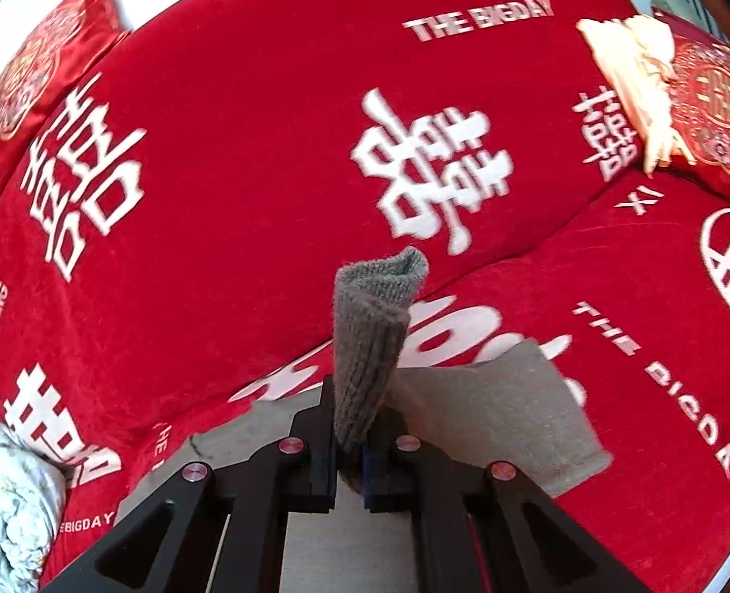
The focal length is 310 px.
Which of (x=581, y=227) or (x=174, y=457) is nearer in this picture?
(x=174, y=457)

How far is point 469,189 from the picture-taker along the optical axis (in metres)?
0.341

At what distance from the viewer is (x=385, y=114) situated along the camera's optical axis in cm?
31.3

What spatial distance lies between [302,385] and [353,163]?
0.885 ft

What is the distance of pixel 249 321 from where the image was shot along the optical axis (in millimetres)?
341

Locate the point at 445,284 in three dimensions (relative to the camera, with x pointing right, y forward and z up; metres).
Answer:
(0.105, 0.399, 0.016)

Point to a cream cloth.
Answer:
(633, 76)

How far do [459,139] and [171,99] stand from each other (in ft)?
1.135

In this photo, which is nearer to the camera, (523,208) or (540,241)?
(523,208)

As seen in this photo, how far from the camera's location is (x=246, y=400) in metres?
0.395

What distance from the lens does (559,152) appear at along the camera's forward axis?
345 millimetres

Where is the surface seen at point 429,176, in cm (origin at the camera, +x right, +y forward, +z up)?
(7.3, 33.0, 13.5)

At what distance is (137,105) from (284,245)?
264 mm

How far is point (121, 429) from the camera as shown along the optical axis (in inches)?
14.34

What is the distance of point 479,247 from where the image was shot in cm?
36.9

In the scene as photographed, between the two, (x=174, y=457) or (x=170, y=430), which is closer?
(x=174, y=457)

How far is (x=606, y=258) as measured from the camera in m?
0.324

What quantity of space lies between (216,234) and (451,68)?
35.5cm
